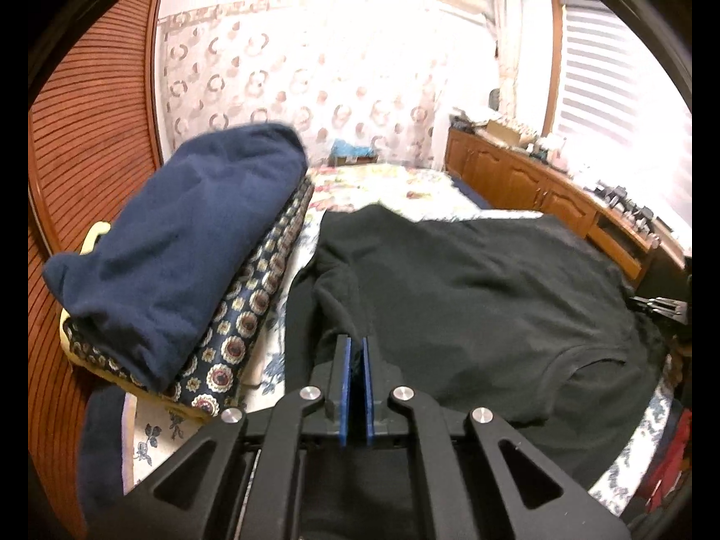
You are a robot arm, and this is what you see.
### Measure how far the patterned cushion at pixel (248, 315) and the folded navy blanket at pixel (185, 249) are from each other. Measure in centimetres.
about 6.0 centimeters

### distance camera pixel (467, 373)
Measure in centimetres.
about 16.7 centimeters

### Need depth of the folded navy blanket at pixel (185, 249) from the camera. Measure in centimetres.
about 13.1 centimeters

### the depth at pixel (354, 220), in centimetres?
about 27.2 centimeters

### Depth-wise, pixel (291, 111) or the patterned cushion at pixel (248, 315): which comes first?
the patterned cushion at pixel (248, 315)

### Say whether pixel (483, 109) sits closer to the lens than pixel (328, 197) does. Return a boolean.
false

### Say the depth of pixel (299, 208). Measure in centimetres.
about 25.8 centimeters

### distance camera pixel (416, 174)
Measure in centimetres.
about 137.4 centimeters

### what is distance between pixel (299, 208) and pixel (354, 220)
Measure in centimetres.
about 6.1 centimeters

